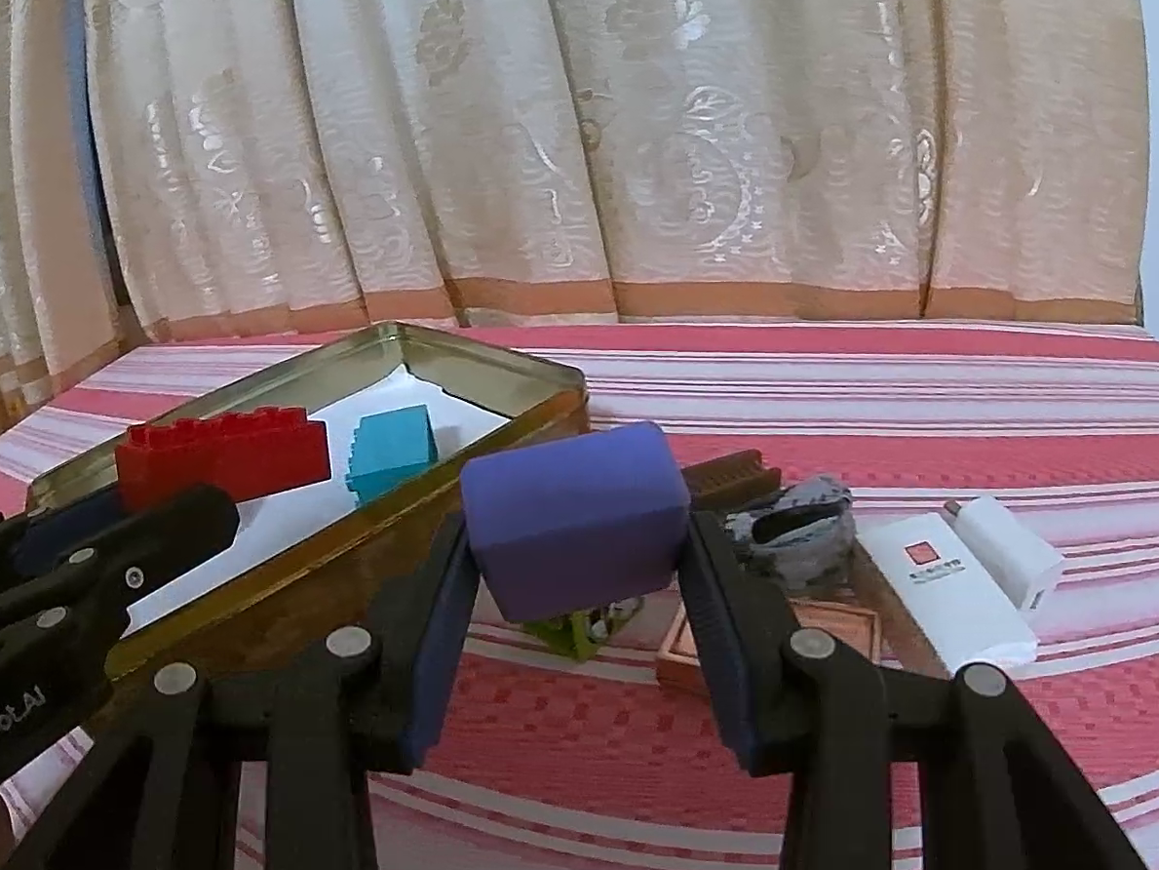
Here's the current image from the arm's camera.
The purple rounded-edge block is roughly 4 centimetres across.
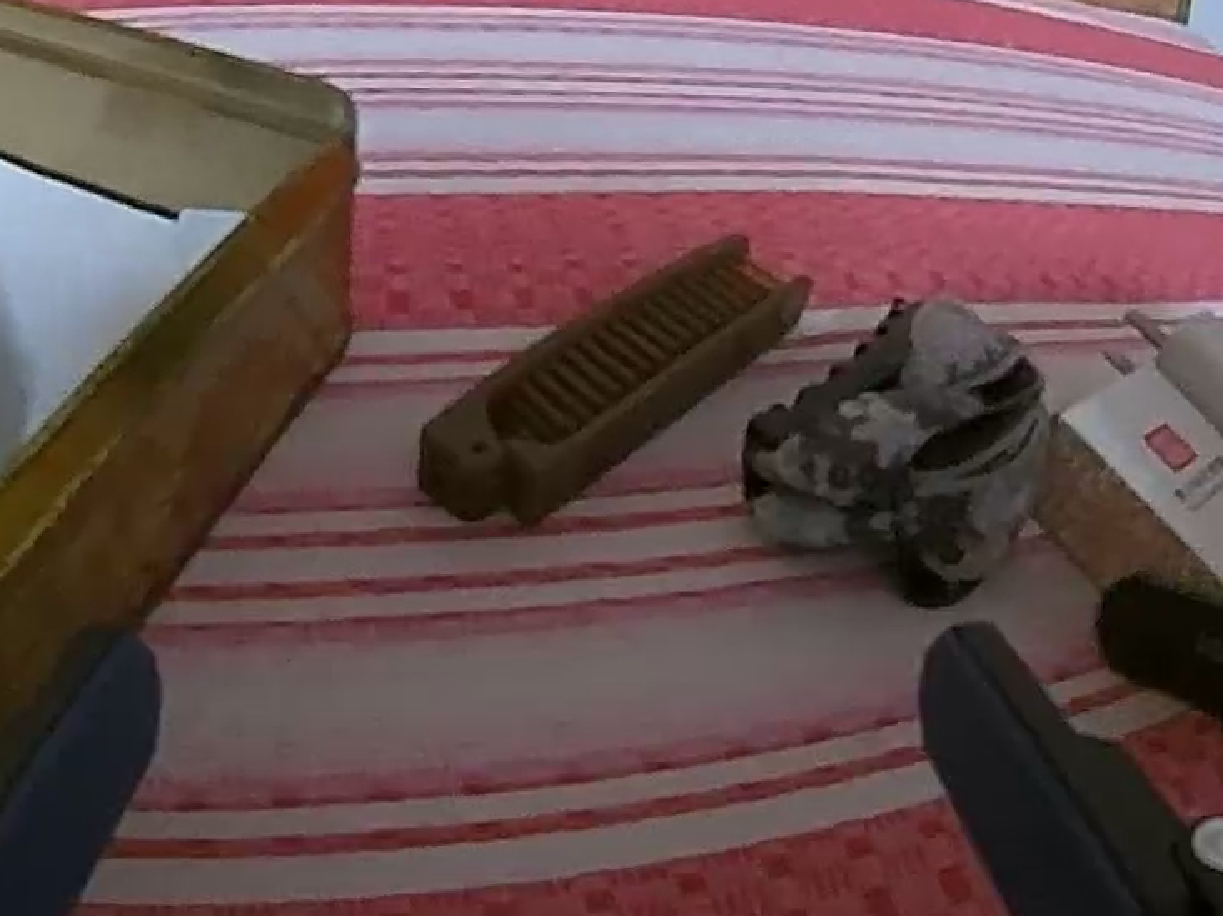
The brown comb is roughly 3 centimetres across.
